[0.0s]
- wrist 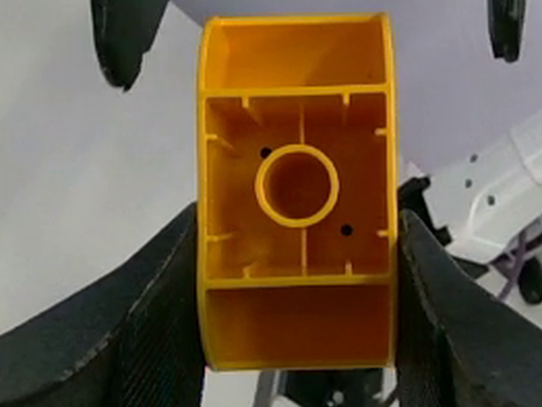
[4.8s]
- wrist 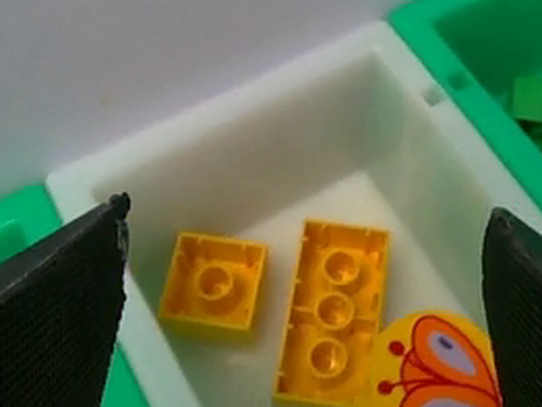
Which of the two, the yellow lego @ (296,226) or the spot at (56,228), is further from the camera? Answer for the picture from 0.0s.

the spot at (56,228)

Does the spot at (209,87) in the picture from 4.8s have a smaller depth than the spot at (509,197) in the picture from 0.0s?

yes

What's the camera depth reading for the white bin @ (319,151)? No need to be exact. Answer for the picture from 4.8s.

297 millimetres

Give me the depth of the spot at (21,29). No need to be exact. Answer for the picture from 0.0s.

612 millimetres

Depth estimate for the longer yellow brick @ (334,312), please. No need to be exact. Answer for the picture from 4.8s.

281 millimetres

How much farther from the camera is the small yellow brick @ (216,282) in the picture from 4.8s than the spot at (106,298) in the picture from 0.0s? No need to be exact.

188 millimetres

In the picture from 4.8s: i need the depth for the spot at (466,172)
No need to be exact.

242 millimetres

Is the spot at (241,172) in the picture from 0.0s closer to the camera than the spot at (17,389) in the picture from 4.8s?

no

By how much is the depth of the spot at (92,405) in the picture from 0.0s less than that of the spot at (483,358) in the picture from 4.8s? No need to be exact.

157 millimetres

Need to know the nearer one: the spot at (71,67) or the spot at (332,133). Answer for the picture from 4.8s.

the spot at (71,67)

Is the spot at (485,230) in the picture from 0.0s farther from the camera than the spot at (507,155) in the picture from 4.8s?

yes

